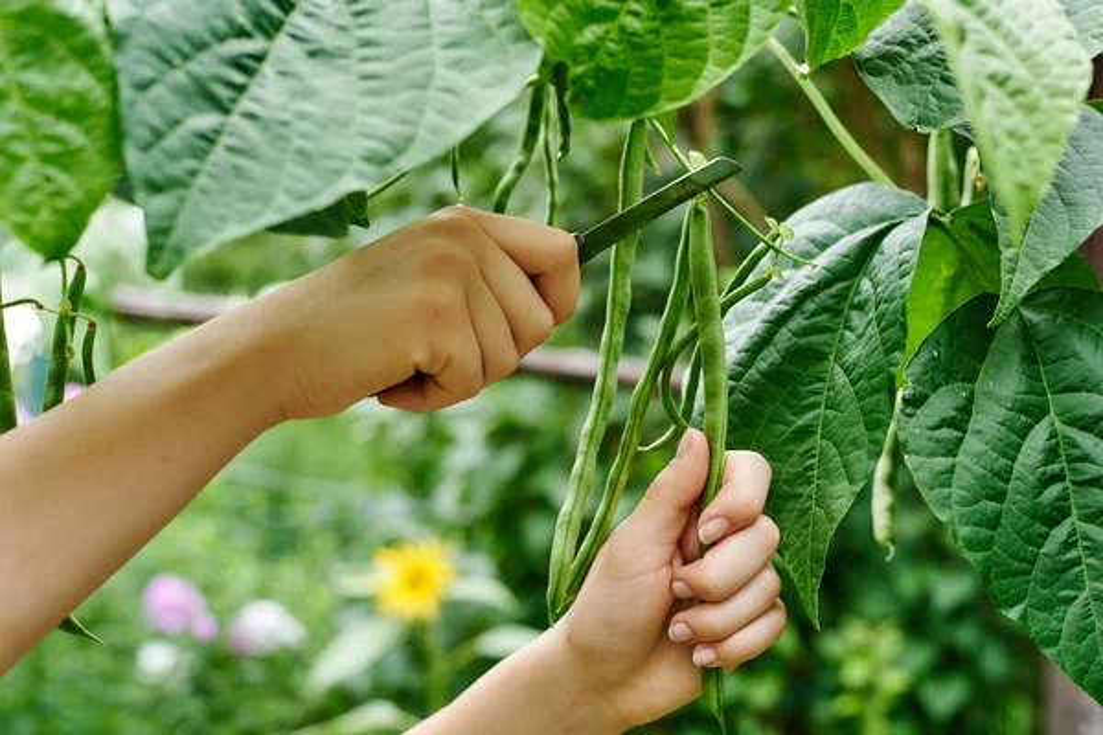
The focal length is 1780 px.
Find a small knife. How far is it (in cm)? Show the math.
Location: (653, 206)
Opposite edges: (579, 250), (734, 162)
Size in pixels = √((734 - 579)² + (250 - 162)²) = 178 px
True size ≈ 5.8 cm
Depth = focal length · true size / size in pixels = 1780 · 5.8 / 178 = 58.0 cm
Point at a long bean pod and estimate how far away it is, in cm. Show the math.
Location: (603, 379)
Opposite edges: (552, 614), (644, 125)
Size in pixels = √((644 - 552)² + (614 - 125)²) = 498 px
True size ≈ 17.3 cm
Depth = focal length · true size / size in pixels = 1780 · 17.3 / 498 = 61.8 cm
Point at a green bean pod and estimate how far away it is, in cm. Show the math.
Location: (712, 392)
Opposite edges: (697, 201), (723, 730)
Size in pixels = √((723 - 697)² + (730 - 201)²) = 530 px
True size ≈ 17.8 cm
Depth = focal length · true size / size in pixels = 1780 · 17.8 / 530 = 59.8 cm
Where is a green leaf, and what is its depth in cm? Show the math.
Location: (824, 364)
Opposite edges: (809, 614), (861, 184)
Size in pixels = √((861 - 809)² + (614 - 184)²) = 433 px
True size ≈ 15.0 cm
Depth = focal length · true size / size in pixels = 1780 · 15.0 / 433 = 61.7 cm
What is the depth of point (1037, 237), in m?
0.554
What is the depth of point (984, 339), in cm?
61.1
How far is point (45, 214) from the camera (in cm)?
45.8
